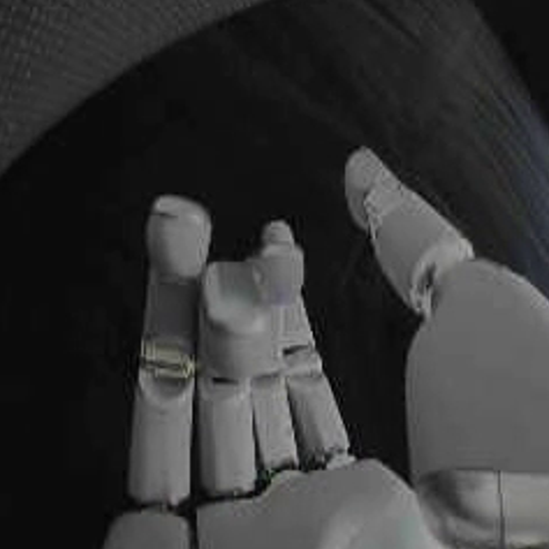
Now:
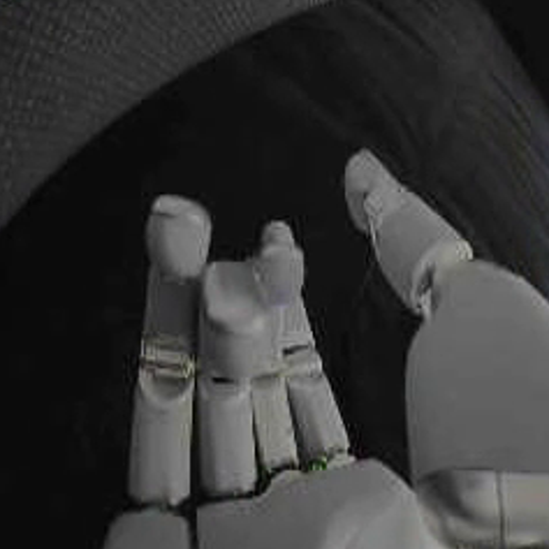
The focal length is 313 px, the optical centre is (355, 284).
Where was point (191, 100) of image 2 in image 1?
[173, 85]
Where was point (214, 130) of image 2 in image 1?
[195, 116]
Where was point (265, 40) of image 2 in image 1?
[250, 26]
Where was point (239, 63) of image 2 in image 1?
[223, 49]
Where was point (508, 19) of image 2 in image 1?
[498, 15]
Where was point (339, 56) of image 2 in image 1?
[325, 45]
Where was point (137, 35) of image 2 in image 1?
[110, 11]
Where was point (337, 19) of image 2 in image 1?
[324, 8]
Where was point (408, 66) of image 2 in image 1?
[395, 57]
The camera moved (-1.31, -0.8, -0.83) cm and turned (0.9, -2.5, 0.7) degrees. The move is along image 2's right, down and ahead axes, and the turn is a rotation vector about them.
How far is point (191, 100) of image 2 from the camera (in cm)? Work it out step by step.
Match in image 1: (173, 85)
Lens distortion: too large to triangulate
Depth by eye ≈ 62.0 cm
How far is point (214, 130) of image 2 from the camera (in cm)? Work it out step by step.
Match in image 1: (195, 116)
Lens distortion: too large to triangulate
Depth by eye ≈ 64.2 cm
